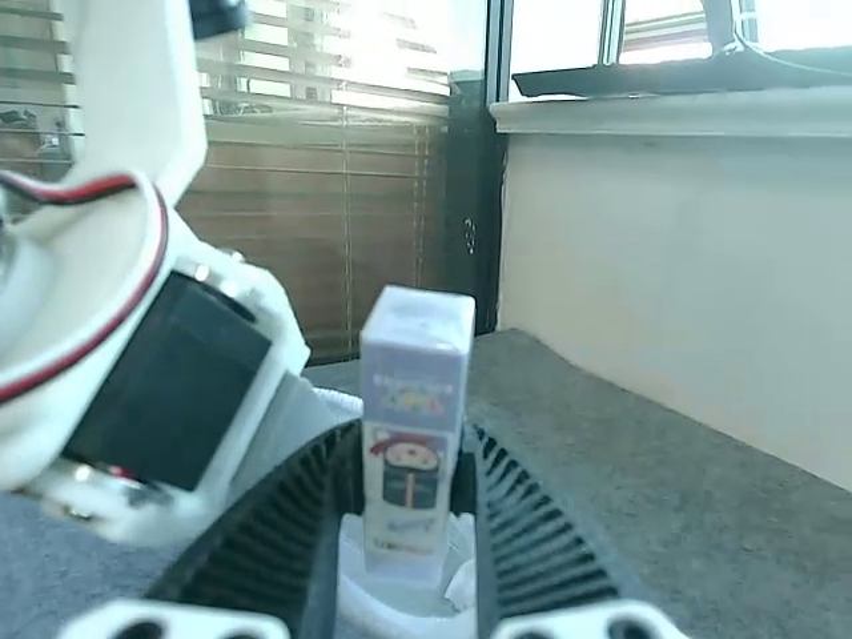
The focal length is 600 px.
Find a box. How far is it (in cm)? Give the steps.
Position in the image: (418, 332)
Edge pixels: (362, 429), (459, 441)
Span in the image = sqrt((459 - 362)^2 + (441 - 429)^2) = 98 px
True span ≈ 1.8 cm
Distance = focal length * true span / span in the image = 600 * 1.8 / 98 = 11.0 cm
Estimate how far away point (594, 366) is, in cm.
59.9
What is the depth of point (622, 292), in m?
0.551
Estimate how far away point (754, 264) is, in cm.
44.1
